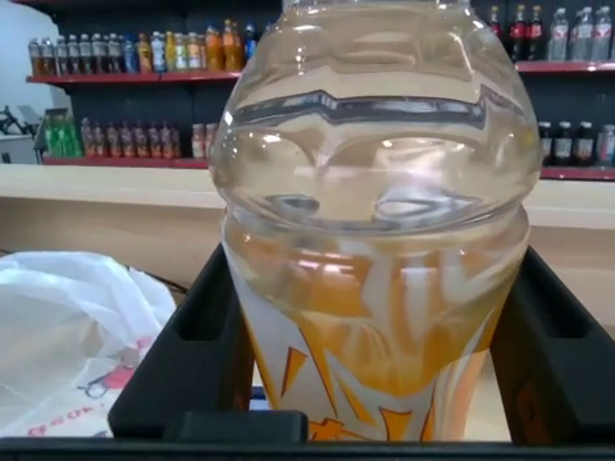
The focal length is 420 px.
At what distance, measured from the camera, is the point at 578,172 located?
1.711m

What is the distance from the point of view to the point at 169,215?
0.650 metres

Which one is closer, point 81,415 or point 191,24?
point 81,415

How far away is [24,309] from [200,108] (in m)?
1.925

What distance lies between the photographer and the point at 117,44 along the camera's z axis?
217.4cm

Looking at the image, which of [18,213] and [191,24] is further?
[191,24]

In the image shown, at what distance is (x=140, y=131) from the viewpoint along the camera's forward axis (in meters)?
2.268

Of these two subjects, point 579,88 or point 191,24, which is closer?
point 579,88

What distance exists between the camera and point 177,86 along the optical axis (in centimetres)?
221.0

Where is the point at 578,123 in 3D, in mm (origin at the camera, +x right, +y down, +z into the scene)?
(1215, -480, 1770)

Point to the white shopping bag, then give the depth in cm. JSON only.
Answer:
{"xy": [19, 320], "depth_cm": 44.9}

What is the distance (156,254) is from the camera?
0.665m

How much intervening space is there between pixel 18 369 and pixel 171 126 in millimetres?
1932

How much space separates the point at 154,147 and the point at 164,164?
0.161 meters

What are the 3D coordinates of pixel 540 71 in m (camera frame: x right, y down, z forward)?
(0.994, -0.683, 1.700)

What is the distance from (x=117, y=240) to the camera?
26.84 inches

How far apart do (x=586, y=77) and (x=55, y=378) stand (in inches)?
82.68

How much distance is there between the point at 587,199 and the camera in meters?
0.419
